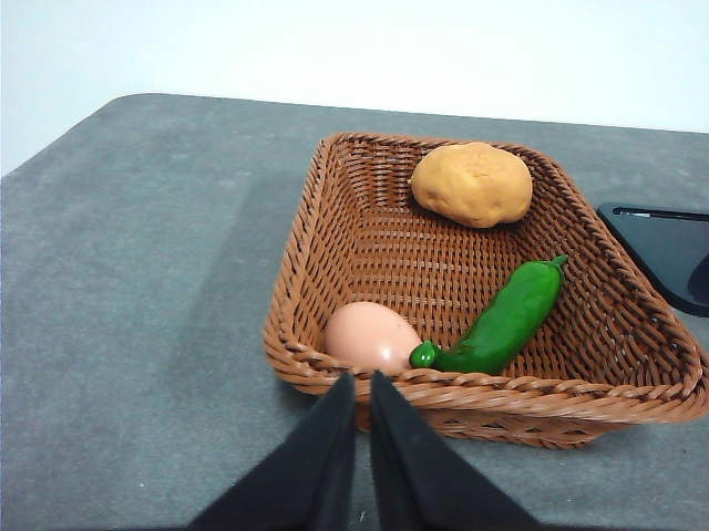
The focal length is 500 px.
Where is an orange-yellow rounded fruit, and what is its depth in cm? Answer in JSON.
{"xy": [473, 183], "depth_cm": 37.1}
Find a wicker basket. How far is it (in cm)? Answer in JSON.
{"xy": [612, 362], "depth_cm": 26.0}
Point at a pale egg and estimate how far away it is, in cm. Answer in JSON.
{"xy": [368, 336], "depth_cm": 24.0}
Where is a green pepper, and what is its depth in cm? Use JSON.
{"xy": [521, 306], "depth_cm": 28.2}
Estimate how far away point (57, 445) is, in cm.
23.2
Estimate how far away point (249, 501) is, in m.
0.072
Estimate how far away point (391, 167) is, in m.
0.432
